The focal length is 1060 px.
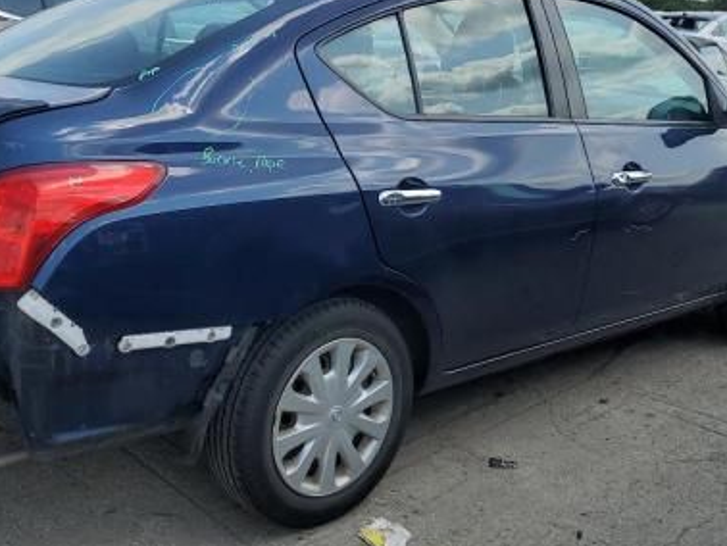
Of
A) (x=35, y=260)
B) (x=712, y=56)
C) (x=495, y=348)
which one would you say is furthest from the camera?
(x=712, y=56)

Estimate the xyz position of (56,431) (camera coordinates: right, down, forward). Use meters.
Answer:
(-0.76, 0.39, 2.61)

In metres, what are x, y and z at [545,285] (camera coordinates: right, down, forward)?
(0.63, 0.04, 3.71)

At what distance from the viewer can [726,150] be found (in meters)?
4.50

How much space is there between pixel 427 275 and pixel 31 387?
4.15 feet

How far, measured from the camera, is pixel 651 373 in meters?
4.68

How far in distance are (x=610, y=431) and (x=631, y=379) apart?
2.01 feet

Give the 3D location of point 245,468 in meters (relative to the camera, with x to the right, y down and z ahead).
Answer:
(-0.33, 0.54, 2.92)

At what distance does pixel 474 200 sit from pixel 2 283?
4.95 feet

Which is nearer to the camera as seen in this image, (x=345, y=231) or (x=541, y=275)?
(x=345, y=231)

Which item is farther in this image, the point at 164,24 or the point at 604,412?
the point at 604,412

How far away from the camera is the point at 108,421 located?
8.80ft

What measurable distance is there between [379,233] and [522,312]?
31.6 inches

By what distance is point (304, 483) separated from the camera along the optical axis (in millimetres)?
3097

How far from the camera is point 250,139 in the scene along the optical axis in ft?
9.41

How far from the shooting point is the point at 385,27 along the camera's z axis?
330 centimetres

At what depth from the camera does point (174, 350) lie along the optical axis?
2.72m

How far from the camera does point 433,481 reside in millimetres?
3560

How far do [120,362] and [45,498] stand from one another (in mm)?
928

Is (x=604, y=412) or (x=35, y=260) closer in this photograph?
(x=35, y=260)

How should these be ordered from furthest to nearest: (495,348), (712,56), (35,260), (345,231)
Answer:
1. (712,56)
2. (495,348)
3. (345,231)
4. (35,260)

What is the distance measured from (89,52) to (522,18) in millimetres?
1527

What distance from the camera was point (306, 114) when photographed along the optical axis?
9.90 feet
